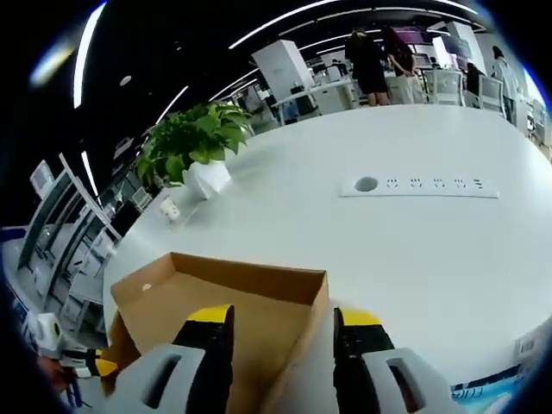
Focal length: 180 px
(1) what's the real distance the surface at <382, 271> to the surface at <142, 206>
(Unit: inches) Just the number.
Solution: 195.1
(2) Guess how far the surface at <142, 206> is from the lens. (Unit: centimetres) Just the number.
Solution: 354.8
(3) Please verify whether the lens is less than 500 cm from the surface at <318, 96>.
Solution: Yes
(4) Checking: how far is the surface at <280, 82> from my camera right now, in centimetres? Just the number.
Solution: 403.0
